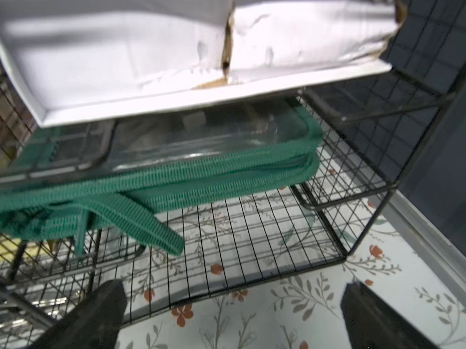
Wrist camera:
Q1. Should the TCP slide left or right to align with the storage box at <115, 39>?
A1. Left for the storage box at <115, 39>.

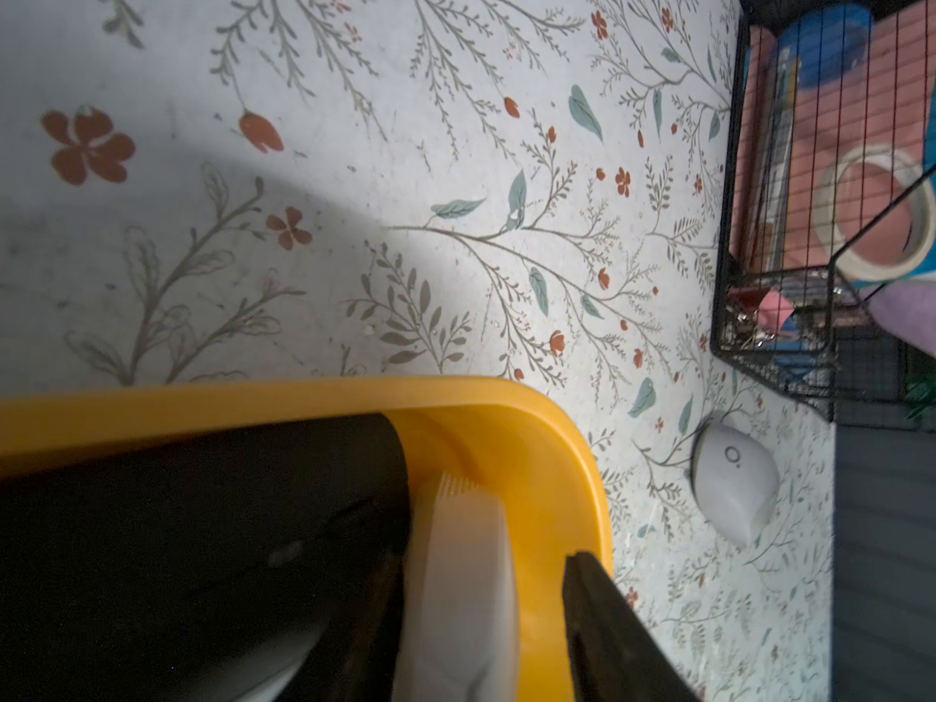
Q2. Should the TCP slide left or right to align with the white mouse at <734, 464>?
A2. Right for the white mouse at <734, 464>.

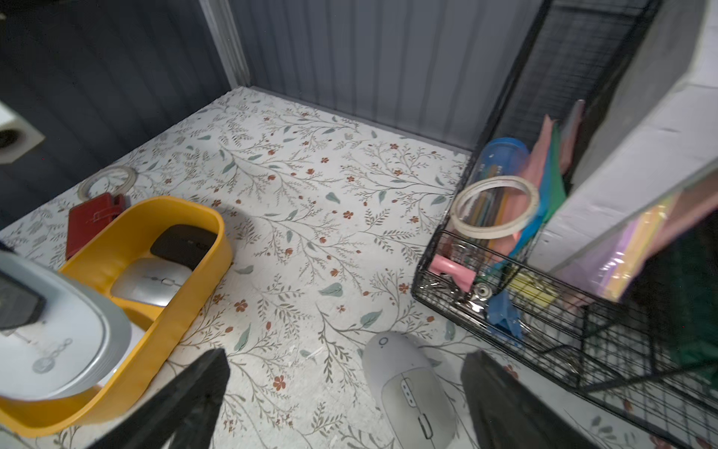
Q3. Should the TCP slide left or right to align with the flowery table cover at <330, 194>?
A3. Left for the flowery table cover at <330, 194>.

